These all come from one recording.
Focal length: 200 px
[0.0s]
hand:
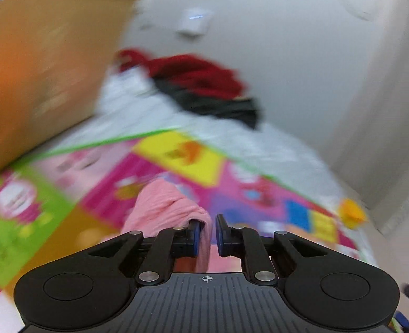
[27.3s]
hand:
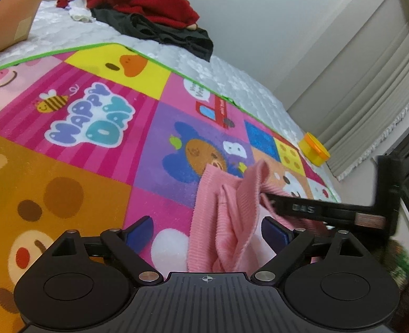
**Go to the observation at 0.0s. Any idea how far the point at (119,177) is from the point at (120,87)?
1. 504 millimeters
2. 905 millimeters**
1

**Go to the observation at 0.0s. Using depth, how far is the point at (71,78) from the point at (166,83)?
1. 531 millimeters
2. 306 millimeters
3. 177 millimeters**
1

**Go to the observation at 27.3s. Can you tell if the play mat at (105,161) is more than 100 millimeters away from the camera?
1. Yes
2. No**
1

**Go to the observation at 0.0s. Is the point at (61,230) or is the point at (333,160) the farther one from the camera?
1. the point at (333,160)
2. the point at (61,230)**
1

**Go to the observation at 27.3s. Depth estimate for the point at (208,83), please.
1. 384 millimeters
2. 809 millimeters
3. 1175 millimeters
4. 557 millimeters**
4

